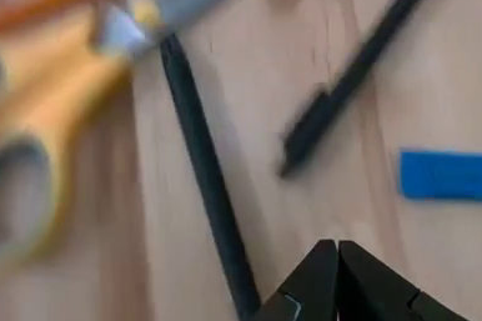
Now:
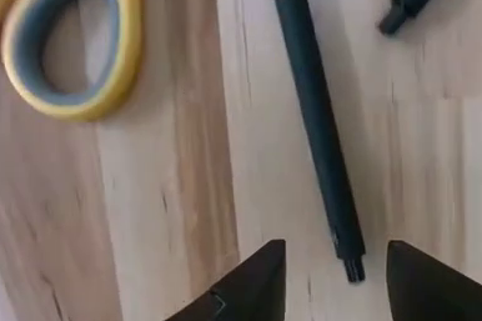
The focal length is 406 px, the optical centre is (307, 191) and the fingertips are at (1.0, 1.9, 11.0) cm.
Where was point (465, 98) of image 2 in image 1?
[353, 223]
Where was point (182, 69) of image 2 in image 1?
[108, 217]
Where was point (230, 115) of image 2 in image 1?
[151, 257]
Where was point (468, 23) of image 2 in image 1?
[346, 168]
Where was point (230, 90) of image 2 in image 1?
[151, 233]
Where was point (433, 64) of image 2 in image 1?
[324, 200]
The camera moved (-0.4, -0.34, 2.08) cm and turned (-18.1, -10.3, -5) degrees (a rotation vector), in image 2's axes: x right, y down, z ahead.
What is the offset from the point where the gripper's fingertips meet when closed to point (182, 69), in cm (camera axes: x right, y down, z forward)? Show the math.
Same point in image 1: (108, 217)
Lens distortion: small
With the camera's turn undone = (108, 217) rotated by (18.1, 10.3, 5) degrees = (191, 75)
Shift in x = 191 - 182 = 9 px, too small to triangulate
Depth by eye ≈ 12.9 cm
Right of the camera = (x - centre x) · depth / focal length = (182 - 307) · 12.9 / 406 = -4.0 cm
Down from the camera = (y - centre y) · depth / focal length = (69 - 191) · 12.9 / 406 = -3.9 cm
Offset = (right, down, depth) - fingertips = (-4.0, -3.9, 12.9) - (1.0, 1.9, 11.0) = (-5.0, -5.8, 1.9) cm
Between the fingers? no
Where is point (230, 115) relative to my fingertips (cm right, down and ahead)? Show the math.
Same point in image 1: (151, 257)
Lens distortion: small
With the camera's turn undone = (151, 257) rotated by (18.1, 10.3, 5) degrees = (231, 117)
Shift in y = 117 - 115 = 2 px, too small to triangulate
Depth by eye ≈ 13.2 cm
Right of the camera = (x - centre x) · depth / focal length = (230 - 307) · 13.2 / 406 = -2.5 cm
Down from the camera = (y - centre y) · depth / focal length = (115 - 191) · 13.2 / 406 = -2.5 cm
Offset = (right, down, depth) - fingertips = (-2.5, -2.5, 13.2) - (1.0, 1.9, 11.0) = (-3.5, -4.4, 2.2) cm
Between the fingers? no
